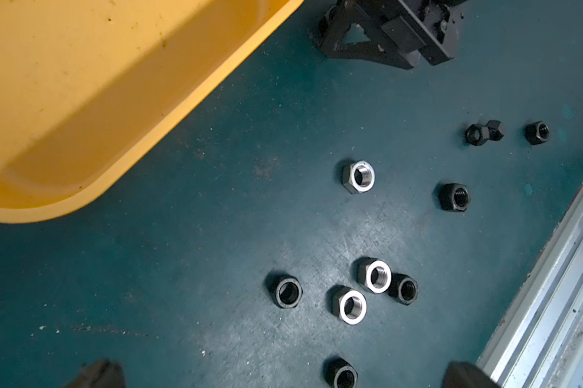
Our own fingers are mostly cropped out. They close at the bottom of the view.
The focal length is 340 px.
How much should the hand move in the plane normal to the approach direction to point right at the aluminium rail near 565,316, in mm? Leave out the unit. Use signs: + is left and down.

-300, 189

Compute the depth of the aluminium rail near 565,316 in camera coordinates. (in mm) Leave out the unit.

362

